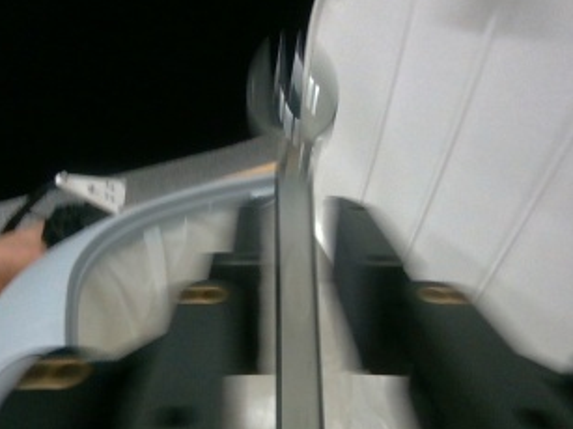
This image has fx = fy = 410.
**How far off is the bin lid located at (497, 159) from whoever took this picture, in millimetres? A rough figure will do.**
Approximately 130mm

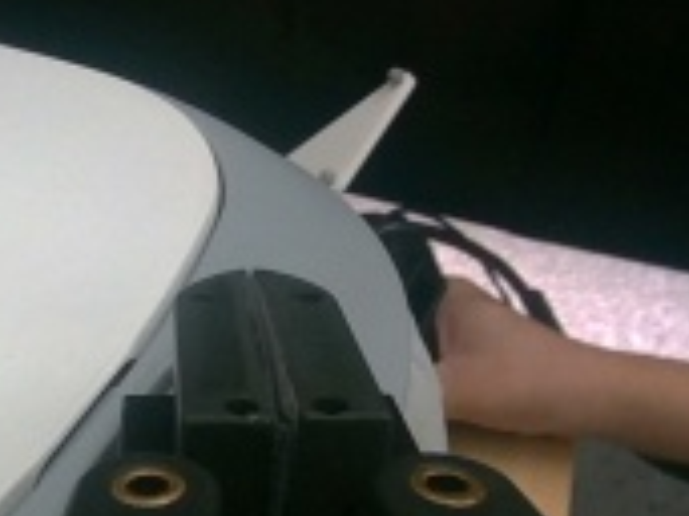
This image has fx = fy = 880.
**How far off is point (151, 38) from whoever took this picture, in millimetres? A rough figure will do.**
Approximately 1267mm

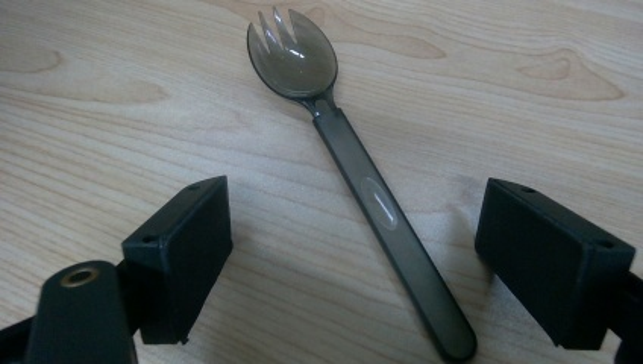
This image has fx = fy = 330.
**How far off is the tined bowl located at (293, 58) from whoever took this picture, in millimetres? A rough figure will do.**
Approximately 126mm

